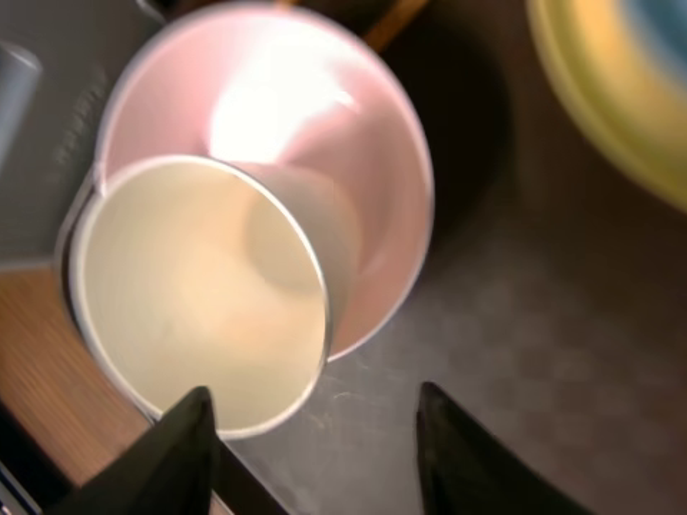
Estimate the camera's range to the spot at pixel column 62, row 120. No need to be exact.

19 cm.

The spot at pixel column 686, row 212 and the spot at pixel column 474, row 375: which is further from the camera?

The spot at pixel column 474, row 375.

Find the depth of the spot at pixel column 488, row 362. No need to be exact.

19 cm.

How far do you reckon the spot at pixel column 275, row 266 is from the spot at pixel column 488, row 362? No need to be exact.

9 cm.

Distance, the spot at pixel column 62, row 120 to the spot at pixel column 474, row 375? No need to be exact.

21 cm.

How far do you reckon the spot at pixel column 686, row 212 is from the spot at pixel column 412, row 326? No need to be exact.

10 cm.

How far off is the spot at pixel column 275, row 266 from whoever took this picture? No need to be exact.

19 cm.

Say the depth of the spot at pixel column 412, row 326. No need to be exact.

19 cm.

